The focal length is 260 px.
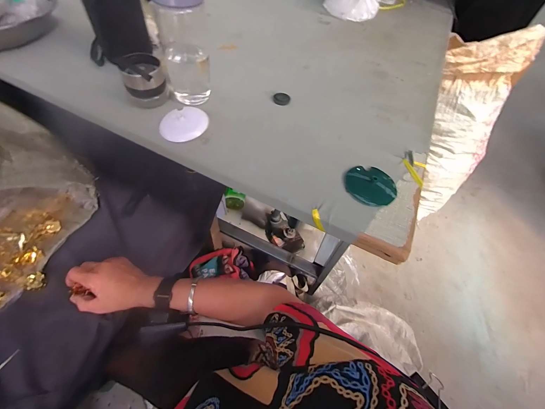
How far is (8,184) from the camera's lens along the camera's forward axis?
42.4cm

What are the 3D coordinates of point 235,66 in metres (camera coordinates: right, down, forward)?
(-0.078, -0.288, 0.537)

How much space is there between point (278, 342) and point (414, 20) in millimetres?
995

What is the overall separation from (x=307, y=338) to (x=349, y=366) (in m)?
0.059

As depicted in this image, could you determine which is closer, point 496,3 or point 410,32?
point 410,32

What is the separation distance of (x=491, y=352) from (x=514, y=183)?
3.005 ft

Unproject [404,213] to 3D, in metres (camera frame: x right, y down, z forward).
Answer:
(0.185, 0.012, 0.362)

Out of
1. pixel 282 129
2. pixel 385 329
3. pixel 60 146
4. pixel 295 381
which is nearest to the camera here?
pixel 295 381

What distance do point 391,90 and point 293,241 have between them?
644 millimetres

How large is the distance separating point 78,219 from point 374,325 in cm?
82.7

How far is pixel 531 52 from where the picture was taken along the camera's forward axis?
748 millimetres

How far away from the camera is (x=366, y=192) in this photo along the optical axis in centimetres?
36.9

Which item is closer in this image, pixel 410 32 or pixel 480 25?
pixel 410 32

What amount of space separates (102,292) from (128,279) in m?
0.037

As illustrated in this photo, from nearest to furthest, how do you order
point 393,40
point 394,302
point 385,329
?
point 393,40 < point 385,329 < point 394,302

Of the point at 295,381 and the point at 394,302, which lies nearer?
the point at 295,381

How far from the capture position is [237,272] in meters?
0.792

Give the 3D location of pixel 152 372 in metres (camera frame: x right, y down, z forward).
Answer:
(-0.215, 0.302, 0.462)

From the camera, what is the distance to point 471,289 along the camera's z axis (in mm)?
1010

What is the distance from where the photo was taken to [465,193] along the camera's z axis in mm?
1272

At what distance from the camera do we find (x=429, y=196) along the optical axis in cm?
109.7

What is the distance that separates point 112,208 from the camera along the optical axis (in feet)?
1.708

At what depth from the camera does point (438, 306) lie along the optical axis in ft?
3.128
